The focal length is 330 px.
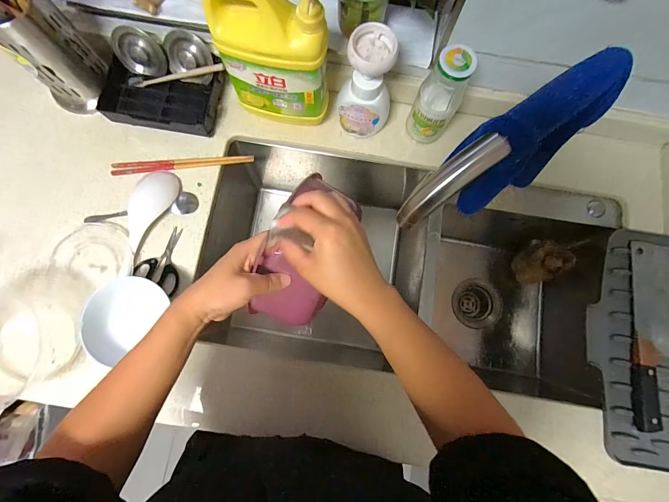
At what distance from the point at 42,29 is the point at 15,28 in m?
0.028

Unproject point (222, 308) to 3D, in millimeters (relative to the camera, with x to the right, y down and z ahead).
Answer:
(-113, 57, 329)

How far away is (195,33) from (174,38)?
0.035 meters

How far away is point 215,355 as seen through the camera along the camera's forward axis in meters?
0.525

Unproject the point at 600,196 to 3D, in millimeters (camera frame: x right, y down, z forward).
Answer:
(474, -96, 584)

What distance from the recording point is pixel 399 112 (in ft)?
1.922

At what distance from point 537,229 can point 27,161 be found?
3.150ft

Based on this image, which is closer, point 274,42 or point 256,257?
point 256,257

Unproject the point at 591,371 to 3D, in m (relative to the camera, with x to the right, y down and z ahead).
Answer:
(0.408, 0.191, 0.520)

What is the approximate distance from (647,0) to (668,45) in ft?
0.217

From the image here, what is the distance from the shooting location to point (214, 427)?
48.4 centimetres

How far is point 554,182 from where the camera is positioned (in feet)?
2.192

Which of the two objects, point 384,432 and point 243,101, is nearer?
point 384,432

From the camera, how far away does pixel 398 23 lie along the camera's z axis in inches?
20.47

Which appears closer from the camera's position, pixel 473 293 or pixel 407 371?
pixel 407 371

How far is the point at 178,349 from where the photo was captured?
12.58 inches

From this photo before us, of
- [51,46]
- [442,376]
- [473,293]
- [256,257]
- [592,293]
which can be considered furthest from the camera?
[473,293]

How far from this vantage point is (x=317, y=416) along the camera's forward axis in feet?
1.642

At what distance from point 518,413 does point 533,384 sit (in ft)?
0.863

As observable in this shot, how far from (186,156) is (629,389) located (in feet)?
2.636

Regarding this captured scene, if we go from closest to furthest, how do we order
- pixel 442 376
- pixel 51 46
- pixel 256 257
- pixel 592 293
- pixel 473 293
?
pixel 442 376
pixel 256 257
pixel 51 46
pixel 592 293
pixel 473 293

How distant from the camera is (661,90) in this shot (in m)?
0.474

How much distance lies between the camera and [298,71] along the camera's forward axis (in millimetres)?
440
